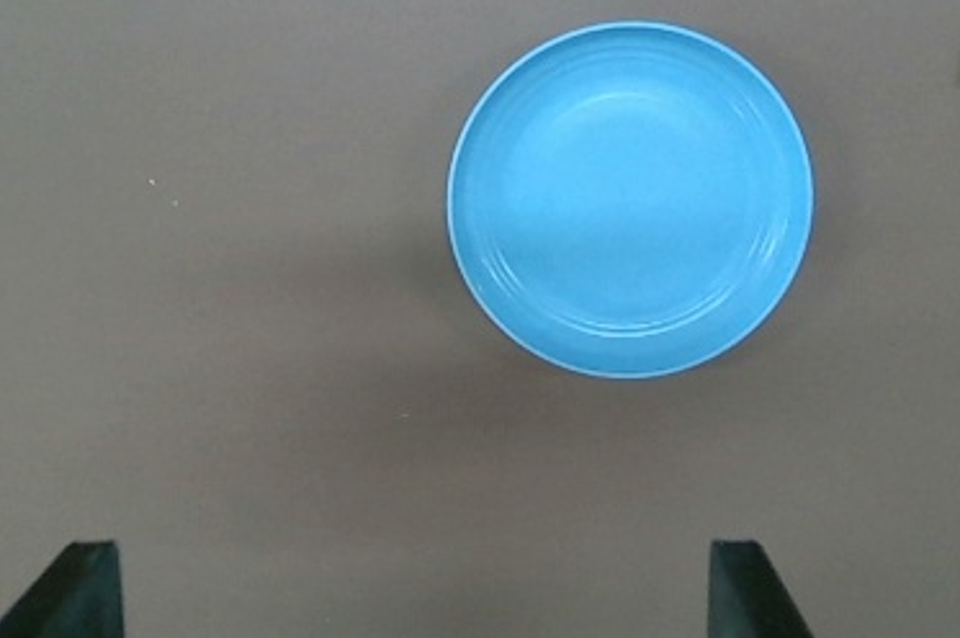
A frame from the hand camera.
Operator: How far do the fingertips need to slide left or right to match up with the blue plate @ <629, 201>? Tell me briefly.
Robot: From here, 9.2 centimetres to the right.
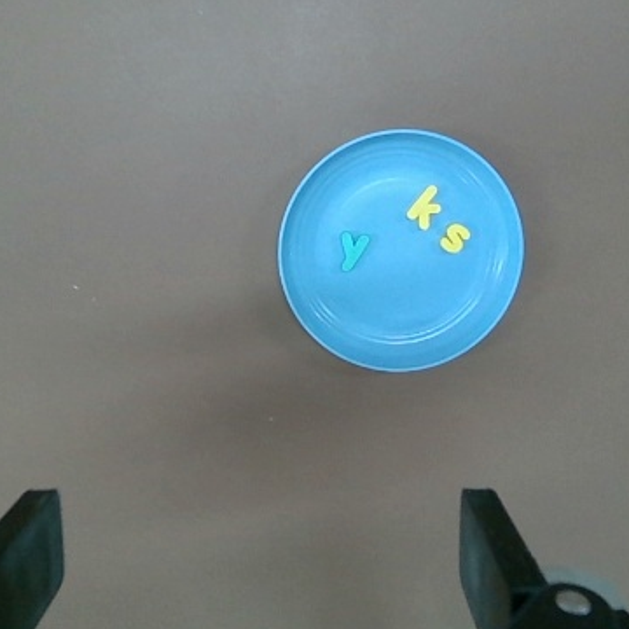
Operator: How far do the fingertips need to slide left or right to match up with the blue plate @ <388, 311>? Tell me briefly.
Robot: From here, 7.9 centimetres to the right.
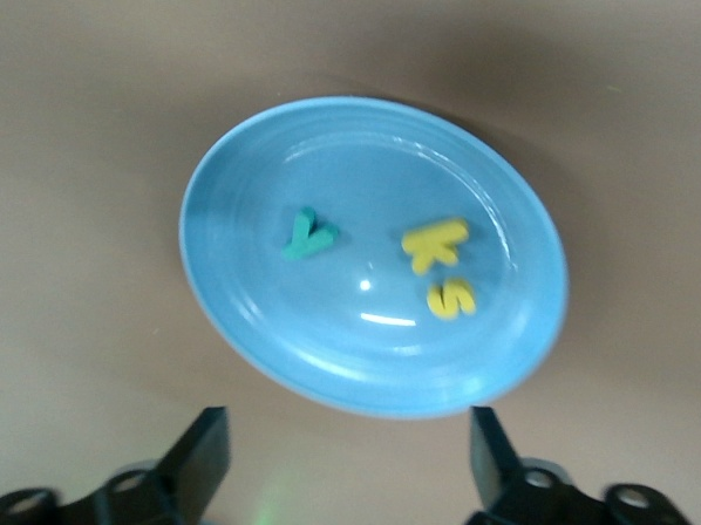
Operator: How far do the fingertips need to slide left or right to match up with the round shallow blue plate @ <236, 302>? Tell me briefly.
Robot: From here, 7.5 centimetres to the left.
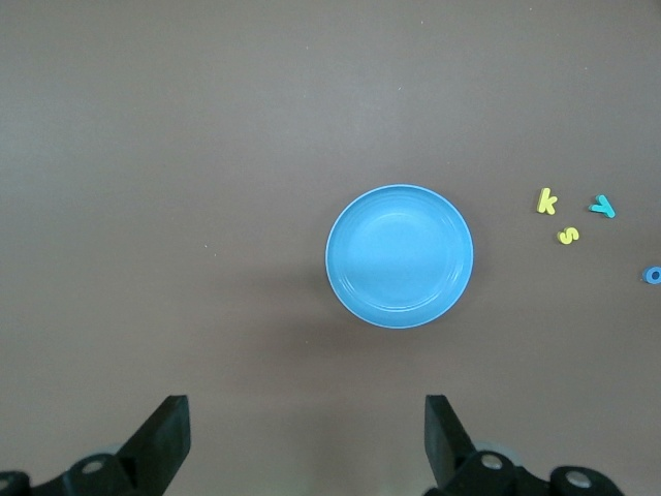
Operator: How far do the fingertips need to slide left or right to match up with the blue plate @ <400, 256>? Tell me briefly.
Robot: From here, 10.1 centimetres to the right.
